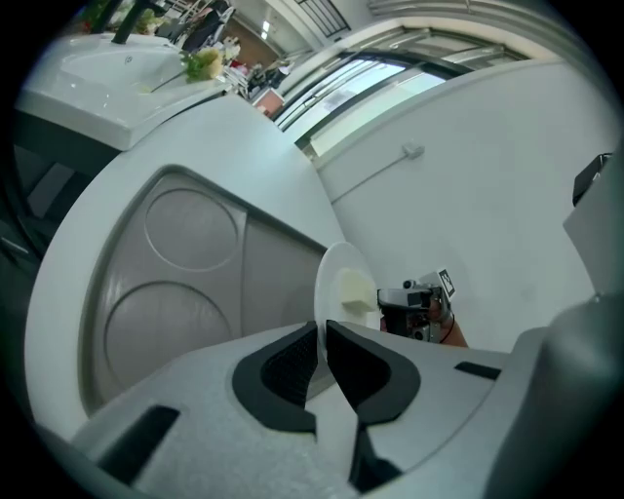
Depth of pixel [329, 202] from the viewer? Around 74.8 cm
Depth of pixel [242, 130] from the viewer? Around 34.8 cm
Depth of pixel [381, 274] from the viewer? Around 58.6 cm
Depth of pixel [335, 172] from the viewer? Around 80.3 cm
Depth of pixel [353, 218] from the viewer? Around 70.0 cm
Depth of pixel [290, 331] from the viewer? Around 8.7 cm
